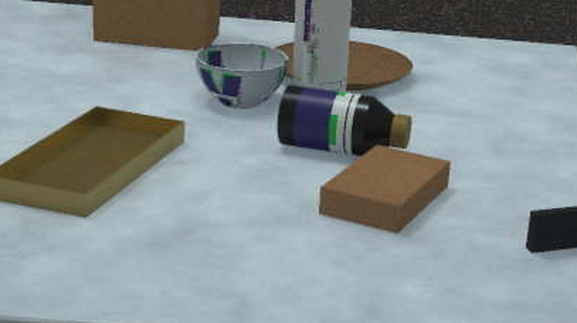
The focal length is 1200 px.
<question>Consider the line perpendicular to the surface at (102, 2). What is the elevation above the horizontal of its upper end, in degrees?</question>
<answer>0</answer>
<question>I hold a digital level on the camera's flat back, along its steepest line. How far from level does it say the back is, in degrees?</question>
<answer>68</answer>
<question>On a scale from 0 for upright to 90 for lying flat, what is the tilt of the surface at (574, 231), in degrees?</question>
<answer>0</answer>
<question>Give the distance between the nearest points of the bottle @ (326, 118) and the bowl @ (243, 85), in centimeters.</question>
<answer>5.2</answer>
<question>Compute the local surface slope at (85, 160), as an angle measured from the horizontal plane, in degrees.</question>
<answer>0</answer>
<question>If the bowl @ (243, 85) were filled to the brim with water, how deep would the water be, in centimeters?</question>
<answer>4.4</answer>
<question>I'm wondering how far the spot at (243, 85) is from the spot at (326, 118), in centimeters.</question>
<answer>12.6</answer>
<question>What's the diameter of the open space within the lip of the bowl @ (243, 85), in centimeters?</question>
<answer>8.6</answer>
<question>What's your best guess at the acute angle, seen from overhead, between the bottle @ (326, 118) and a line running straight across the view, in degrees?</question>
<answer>17</answer>
